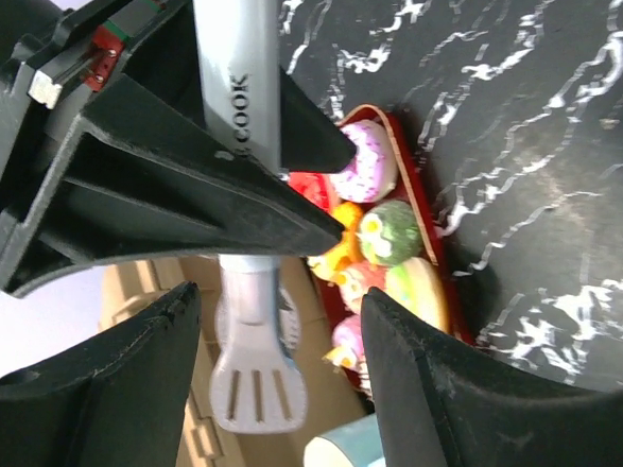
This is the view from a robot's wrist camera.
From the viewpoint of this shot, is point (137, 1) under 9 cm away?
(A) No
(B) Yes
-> (A)
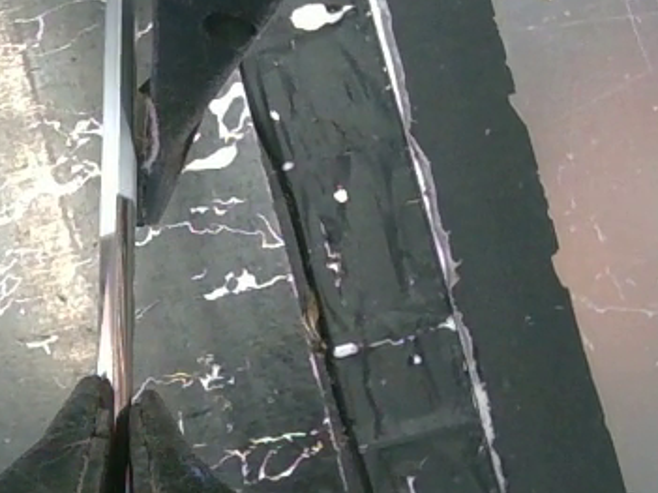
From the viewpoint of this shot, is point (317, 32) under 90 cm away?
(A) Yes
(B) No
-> (A)
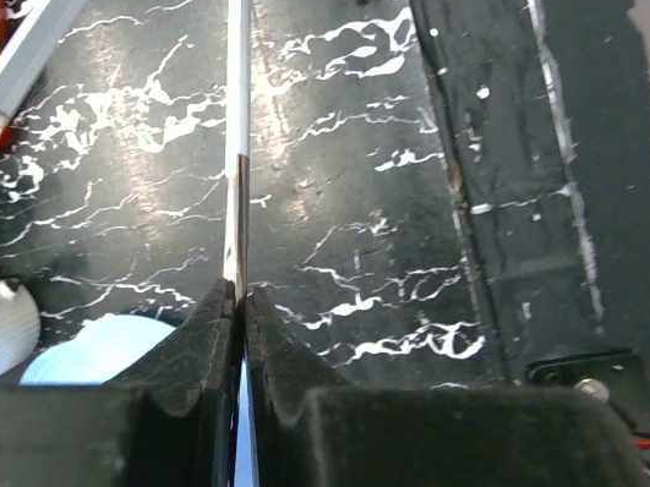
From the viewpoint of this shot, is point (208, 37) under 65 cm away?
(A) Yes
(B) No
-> (A)
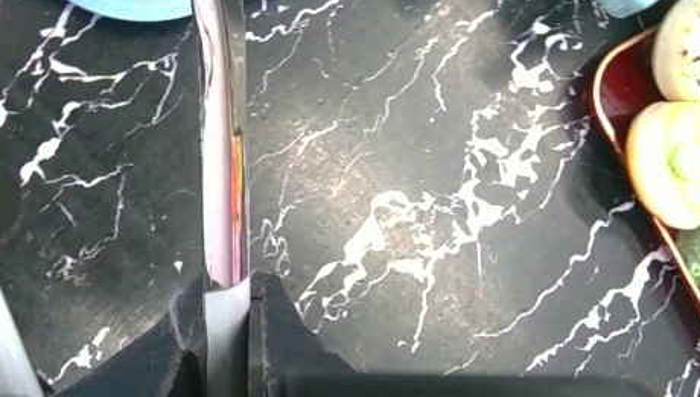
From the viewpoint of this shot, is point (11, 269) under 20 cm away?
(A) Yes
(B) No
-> (B)
